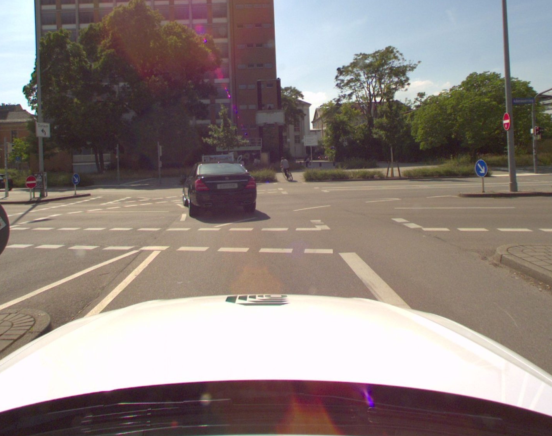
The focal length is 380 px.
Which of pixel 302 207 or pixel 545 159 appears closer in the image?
pixel 302 207

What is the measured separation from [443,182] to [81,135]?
31.5m

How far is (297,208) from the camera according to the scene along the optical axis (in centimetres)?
1117

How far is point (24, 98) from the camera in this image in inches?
1438

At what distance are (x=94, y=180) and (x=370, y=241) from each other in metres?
37.8

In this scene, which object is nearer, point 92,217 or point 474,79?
point 92,217

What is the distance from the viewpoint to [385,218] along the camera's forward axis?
29.2 feet

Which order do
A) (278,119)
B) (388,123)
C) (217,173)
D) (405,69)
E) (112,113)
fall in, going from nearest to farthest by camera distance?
(217,173) < (388,123) < (112,113) < (278,119) < (405,69)

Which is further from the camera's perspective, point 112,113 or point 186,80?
point 186,80

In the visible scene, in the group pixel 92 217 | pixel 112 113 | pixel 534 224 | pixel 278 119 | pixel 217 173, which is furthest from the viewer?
pixel 278 119

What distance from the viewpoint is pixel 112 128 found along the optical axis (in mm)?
36109

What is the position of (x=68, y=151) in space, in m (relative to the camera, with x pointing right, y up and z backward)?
(-25.30, 7.87, -43.61)

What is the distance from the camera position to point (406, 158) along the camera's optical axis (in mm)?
45648

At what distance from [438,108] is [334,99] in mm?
27191

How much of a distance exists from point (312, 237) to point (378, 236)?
3.79 ft

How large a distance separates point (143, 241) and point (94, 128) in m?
32.9

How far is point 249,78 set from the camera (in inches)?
2521

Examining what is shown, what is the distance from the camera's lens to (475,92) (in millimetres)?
30903

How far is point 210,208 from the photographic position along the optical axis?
32.1 ft

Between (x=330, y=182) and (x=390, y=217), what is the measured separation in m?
17.6

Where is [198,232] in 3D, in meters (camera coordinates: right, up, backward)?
(-1.65, -0.29, -7.99)

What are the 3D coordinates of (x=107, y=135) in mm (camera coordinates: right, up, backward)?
(-17600, 8385, -37332)

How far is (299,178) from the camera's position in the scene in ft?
97.4
